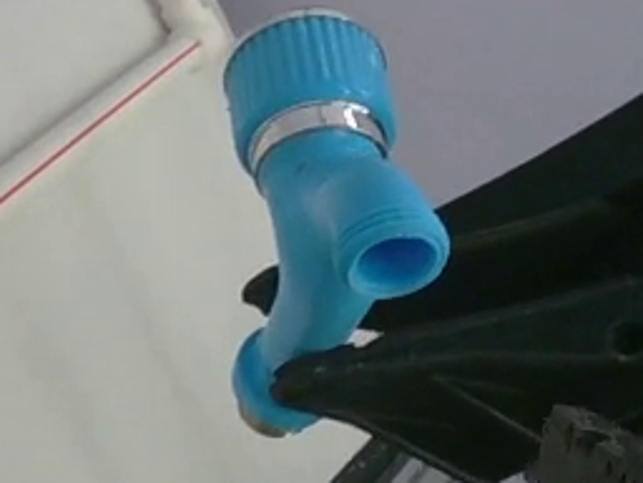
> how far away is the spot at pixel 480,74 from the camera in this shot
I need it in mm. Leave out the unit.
822
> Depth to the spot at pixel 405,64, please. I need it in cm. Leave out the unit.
84.3
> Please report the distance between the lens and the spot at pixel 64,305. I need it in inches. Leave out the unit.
20.8
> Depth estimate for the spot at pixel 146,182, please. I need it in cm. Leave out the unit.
63.9
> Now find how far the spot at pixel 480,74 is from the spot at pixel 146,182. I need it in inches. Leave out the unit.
12.6
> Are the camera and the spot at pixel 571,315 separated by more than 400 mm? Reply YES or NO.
NO
